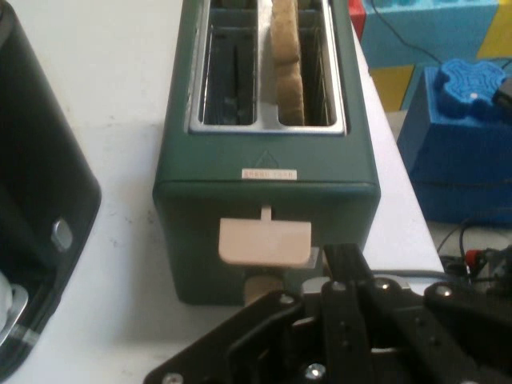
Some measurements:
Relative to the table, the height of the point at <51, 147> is 10.0 cm.
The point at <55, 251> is 4.0 cm above the table.
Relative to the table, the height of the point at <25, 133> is 12.9 cm.
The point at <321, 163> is 15.5 cm above the table.
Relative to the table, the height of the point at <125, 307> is 0.0 cm.
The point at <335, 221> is 12.9 cm above the table.
